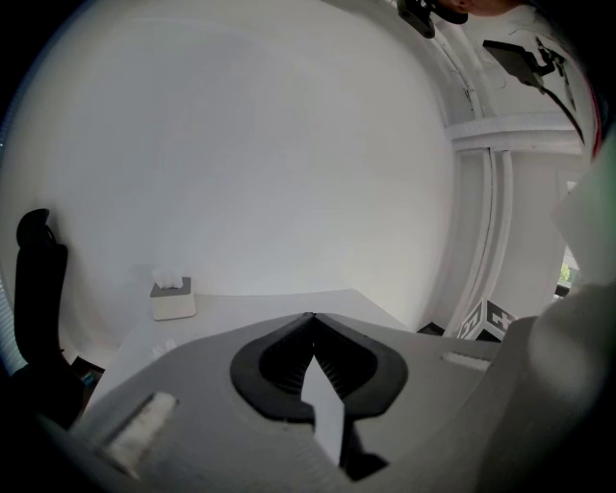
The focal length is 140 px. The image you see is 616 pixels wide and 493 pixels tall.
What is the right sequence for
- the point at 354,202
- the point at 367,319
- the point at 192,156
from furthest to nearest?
the point at 354,202, the point at 367,319, the point at 192,156

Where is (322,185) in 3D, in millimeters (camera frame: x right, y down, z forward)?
(45, -194, 482)

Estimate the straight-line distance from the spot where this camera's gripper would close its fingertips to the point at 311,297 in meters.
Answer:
0.465

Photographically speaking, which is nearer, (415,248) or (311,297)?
(311,297)

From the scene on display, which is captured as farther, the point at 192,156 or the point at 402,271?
the point at 402,271

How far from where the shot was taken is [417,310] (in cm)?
99.2

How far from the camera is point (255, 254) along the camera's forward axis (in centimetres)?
44.8

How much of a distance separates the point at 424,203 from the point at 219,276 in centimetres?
110.7

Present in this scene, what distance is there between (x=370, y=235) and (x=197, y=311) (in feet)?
2.238

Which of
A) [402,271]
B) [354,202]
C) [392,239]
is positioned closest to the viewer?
[354,202]

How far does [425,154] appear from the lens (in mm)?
684

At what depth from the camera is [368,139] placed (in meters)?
0.512

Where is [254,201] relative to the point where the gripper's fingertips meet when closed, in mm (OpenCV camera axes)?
(-174, -173, 303)

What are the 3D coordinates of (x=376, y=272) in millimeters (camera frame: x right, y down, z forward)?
(331, 151, 672)

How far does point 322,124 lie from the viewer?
1.428 feet

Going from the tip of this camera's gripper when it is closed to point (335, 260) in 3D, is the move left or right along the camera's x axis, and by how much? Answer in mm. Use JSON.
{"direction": "right", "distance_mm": 93}

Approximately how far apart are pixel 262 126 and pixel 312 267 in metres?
0.507

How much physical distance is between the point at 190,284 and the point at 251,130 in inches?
19.36

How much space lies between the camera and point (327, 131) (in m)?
0.446

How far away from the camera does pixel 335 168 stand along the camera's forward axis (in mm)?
486

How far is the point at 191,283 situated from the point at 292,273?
32.8cm

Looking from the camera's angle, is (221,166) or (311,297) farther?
(311,297)

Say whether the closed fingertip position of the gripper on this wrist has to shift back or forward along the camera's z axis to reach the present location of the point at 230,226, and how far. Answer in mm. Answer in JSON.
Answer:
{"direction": "forward", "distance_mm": 292}

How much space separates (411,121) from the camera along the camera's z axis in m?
0.596

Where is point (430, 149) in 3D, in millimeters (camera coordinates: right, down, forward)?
(805, -613, 702)

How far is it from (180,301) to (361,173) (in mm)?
725

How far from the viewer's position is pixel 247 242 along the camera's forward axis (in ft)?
1.412
